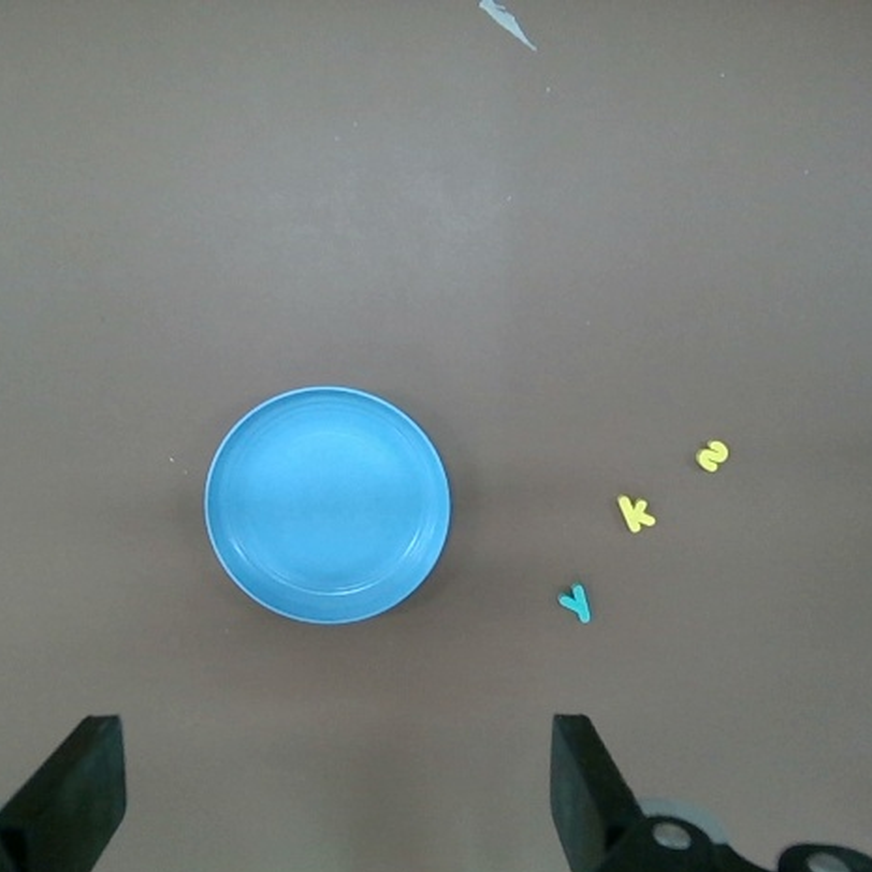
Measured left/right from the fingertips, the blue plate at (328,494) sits 38 mm left.
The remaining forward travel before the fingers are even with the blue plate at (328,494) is 441 mm.
